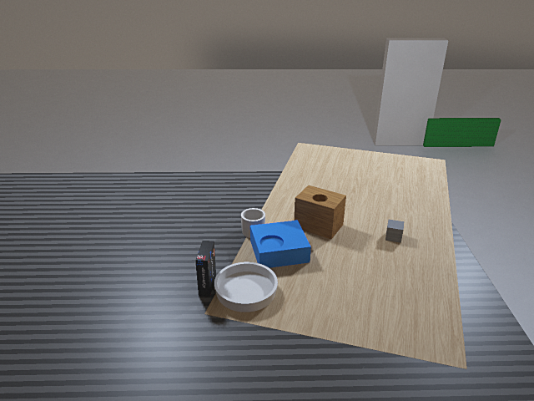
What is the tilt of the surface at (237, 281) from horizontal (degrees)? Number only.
0

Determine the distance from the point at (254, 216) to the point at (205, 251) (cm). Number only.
20.8

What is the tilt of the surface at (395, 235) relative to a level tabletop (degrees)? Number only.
90

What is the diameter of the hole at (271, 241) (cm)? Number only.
4.3

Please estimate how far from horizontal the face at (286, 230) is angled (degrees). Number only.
0

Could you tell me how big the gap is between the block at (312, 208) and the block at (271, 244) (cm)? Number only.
2.1

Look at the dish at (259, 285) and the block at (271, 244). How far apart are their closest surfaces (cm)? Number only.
1.0

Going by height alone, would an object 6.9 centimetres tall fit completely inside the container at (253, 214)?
no

